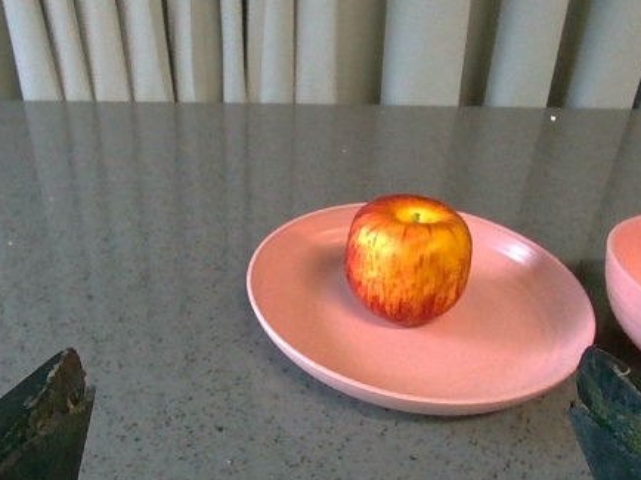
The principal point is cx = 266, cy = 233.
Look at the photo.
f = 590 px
What is the position of the apple relative to the gripper's fingertip point, as x, y, z in centimetres with camera axes x right, y up, z backward?

(6.6, 1.5, -20.8)

